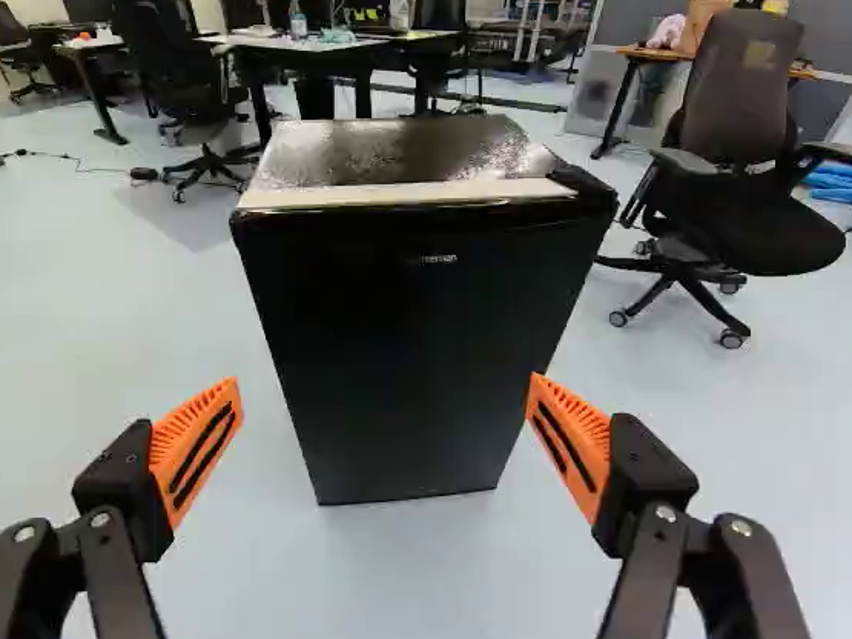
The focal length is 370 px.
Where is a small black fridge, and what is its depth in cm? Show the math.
Position in the image: (409, 329)
Edge pixels: (258, 315), (575, 300)
Size in pixels = √((575 − 258)² + (315 − 300)²) = 317 px
Actual size ≈ 46.0 cm
Depth = focal length × actual size ÷ size in pixels = 370 × 46.0 ÷ 317 = 53.7 cm
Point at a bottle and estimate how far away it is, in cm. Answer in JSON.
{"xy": [298, 17], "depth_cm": 207.6}
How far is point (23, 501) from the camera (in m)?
0.94
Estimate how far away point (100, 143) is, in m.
3.47
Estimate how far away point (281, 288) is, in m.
0.48
